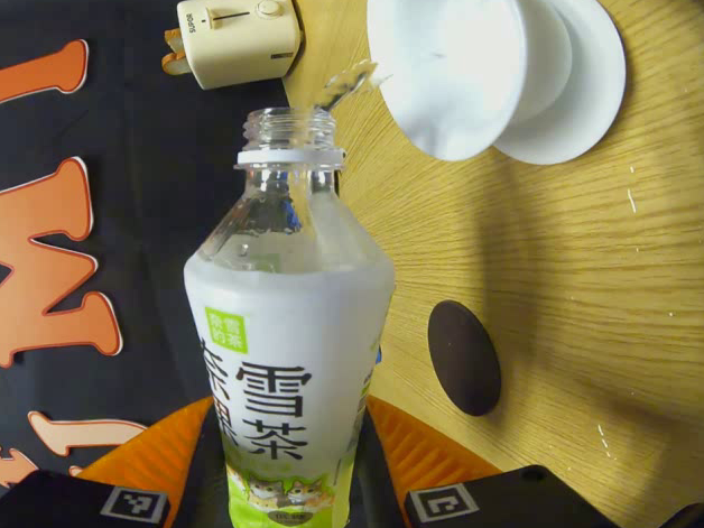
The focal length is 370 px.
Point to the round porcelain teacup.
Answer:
(454, 59)

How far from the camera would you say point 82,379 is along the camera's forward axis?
454 millimetres

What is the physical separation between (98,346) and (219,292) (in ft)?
1.81

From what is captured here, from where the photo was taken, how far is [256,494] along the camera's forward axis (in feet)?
0.34

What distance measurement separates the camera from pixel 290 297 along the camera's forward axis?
0.08m

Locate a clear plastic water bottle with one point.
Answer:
(288, 322)

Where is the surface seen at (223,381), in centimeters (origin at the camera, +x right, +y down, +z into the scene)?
(-3.4, 3.7, 8.9)

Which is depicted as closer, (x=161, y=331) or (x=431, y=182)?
(x=431, y=182)

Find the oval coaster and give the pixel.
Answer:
(464, 357)

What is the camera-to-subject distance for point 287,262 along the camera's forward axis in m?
0.08

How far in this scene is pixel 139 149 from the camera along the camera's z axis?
0.49m

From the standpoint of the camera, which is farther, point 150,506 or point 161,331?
point 161,331

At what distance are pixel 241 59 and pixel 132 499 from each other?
1.645 ft

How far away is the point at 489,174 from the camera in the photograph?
0.584 feet

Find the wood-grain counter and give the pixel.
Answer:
(635, 289)

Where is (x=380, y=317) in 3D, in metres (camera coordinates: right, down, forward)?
(0.008, 0.016, 0.094)

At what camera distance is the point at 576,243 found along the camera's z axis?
5.26 inches

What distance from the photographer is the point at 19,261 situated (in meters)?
0.41

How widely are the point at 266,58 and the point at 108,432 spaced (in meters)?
0.75

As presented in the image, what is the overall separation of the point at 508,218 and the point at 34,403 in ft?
2.58

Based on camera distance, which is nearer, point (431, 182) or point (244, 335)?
point (244, 335)
